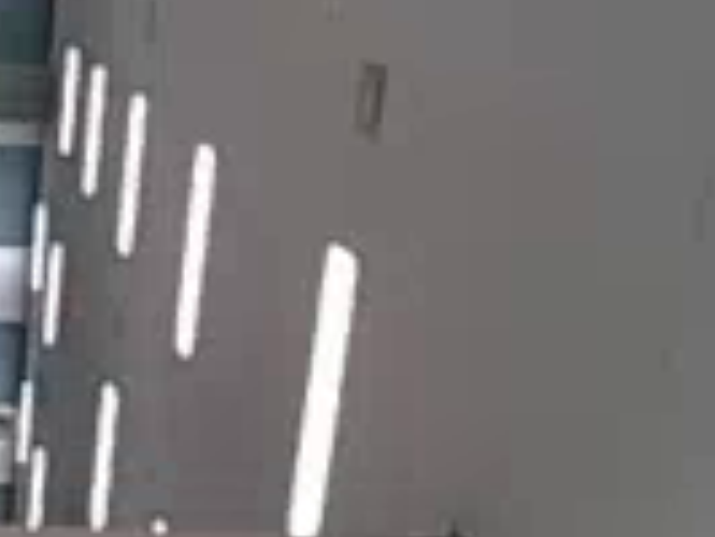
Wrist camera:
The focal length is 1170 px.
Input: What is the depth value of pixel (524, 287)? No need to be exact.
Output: Roughly 331 centimetres.
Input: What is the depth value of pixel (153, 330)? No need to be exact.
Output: Roughly 771 centimetres.
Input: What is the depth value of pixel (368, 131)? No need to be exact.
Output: Roughly 441 centimetres.
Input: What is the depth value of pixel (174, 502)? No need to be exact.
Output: Roughly 684 centimetres.
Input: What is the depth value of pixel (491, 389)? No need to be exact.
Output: Roughly 345 centimetres.
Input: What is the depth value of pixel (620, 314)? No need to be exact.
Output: Roughly 289 centimetres.
